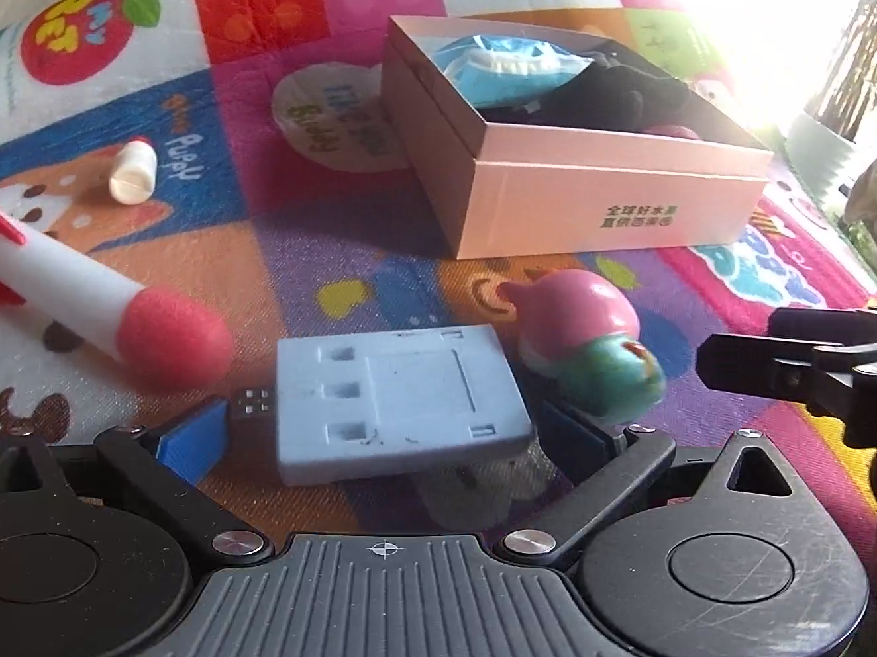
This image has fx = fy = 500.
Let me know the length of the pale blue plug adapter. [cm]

7.0 cm.

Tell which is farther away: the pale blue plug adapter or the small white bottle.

The small white bottle.

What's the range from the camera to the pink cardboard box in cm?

21.6 cm.

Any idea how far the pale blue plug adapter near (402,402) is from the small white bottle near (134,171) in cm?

19.2 cm.

